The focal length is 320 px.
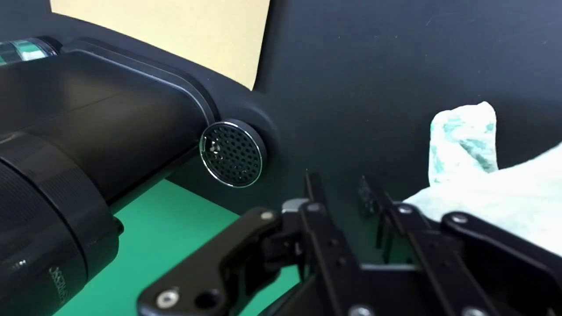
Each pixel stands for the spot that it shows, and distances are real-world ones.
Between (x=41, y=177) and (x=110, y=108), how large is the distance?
127mm

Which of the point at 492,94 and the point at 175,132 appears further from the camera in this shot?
the point at 175,132

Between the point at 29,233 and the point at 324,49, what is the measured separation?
0.958 ft

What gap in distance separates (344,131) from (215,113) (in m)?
0.167

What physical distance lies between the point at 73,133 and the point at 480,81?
0.371 meters

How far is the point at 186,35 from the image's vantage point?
387 millimetres

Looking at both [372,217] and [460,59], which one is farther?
[460,59]

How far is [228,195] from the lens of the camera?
1.587ft

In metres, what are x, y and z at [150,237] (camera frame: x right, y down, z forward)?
(-0.259, 0.153, 0.633)

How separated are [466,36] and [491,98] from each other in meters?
0.062

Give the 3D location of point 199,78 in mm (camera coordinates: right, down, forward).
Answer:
(-106, -103, 410)

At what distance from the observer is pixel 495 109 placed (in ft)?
0.984

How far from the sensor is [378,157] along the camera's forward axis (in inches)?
14.39

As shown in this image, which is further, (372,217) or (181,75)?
(181,75)

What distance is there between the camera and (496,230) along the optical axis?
0.113 meters

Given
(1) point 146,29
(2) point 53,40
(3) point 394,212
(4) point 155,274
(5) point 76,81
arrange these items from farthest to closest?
(4) point 155,274 > (2) point 53,40 > (1) point 146,29 > (5) point 76,81 > (3) point 394,212

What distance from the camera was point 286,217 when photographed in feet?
0.423

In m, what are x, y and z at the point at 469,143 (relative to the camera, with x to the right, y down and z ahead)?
(0.154, -0.013, 0.267)

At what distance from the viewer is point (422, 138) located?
1.106 ft

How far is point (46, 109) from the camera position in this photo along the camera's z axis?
307 millimetres

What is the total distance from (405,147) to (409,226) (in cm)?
25.1

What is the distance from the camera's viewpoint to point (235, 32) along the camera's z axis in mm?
358

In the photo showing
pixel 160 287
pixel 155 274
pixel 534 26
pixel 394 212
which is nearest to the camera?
pixel 160 287
